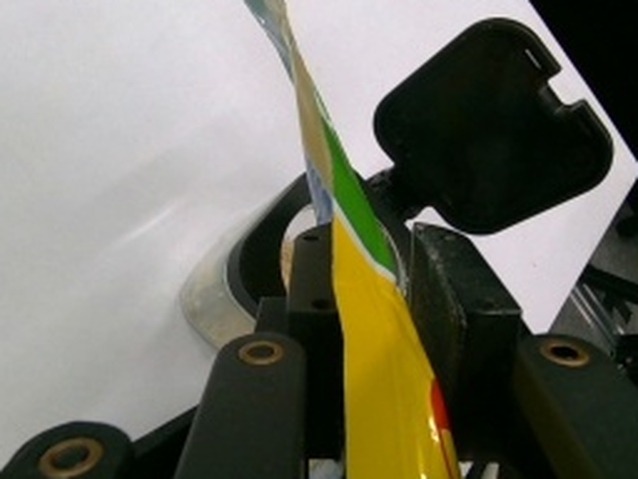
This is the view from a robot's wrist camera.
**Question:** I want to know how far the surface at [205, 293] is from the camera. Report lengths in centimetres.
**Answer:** 25.1

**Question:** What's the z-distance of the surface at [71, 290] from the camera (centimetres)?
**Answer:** 23.8

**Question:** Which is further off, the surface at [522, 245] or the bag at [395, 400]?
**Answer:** surface at [522, 245]

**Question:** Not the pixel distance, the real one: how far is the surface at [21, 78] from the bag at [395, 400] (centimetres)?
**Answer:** 24.9

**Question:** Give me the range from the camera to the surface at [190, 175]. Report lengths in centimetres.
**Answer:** 28.0

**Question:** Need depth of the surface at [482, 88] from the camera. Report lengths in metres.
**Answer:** 0.192

